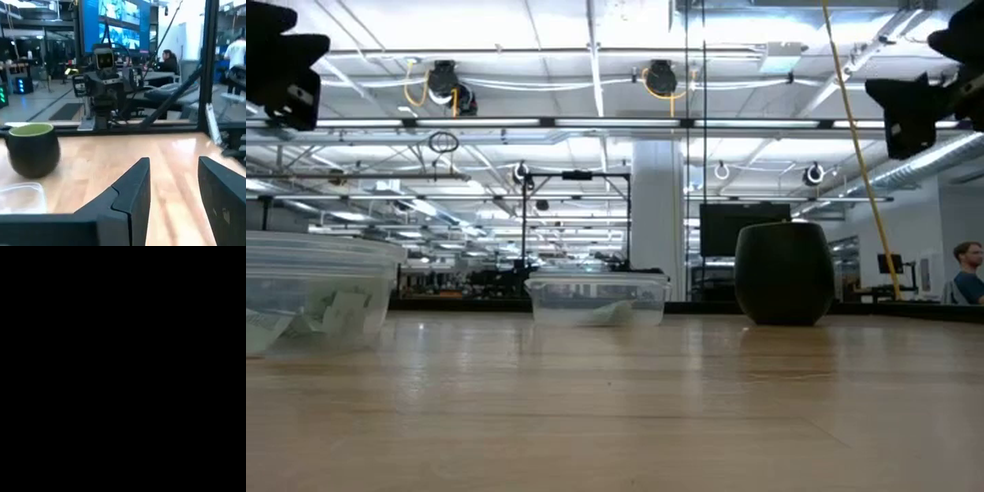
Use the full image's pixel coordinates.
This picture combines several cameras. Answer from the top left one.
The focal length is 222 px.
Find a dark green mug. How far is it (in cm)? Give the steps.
Pixel: (33, 149)
Edge pixels: (27, 123), (40, 177)
Apparent size = sqrt((40 - 27)^2 + (177 - 123)^2) = 56 px
Real size: about 12.4 cm
Distance = focal length * real size / apparent size = 222 * 12.4 / 56 = 49.2 cm
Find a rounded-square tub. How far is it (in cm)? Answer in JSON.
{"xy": [7, 200], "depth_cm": 40.8}
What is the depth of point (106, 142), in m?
0.701
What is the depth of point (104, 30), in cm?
126.1
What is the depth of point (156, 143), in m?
0.704
